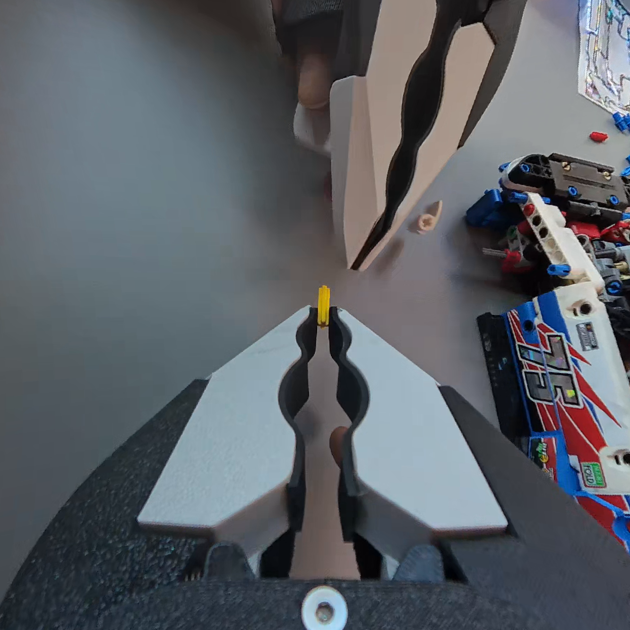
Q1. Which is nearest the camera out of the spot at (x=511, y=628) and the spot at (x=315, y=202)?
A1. the spot at (x=511, y=628)

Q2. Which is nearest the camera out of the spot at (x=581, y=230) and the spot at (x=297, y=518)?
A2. the spot at (x=297, y=518)

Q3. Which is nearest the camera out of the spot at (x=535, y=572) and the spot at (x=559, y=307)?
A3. the spot at (x=535, y=572)

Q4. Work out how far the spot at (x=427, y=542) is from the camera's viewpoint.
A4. 6.0 cm

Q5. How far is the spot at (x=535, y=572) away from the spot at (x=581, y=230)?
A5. 21.5 cm

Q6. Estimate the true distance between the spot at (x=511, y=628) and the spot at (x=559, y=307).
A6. 16.0 cm

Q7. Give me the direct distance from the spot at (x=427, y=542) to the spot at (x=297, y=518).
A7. 2.7 cm

